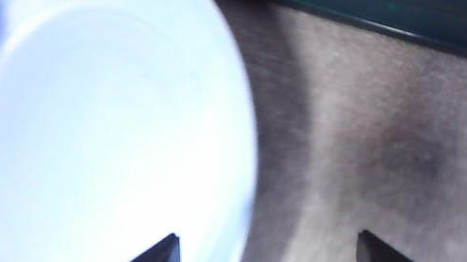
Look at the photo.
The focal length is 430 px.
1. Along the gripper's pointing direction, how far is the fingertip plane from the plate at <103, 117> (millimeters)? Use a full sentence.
The remaining forward travel before the fingers are even with the plate at <103, 117> is 82 millimeters.
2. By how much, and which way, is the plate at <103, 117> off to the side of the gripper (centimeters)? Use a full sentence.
The lateral offset of the plate at <103, 117> from the gripper fingertips is 7.4 centimeters to the left.
